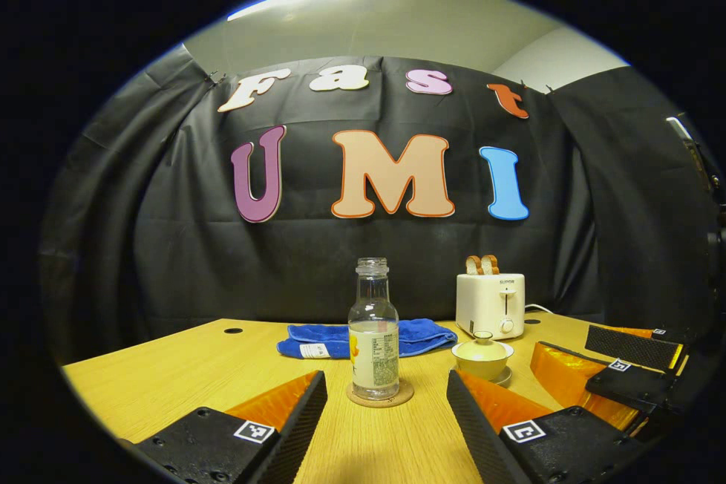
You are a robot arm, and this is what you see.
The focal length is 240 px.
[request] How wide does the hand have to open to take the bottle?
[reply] 5.5 centimeters
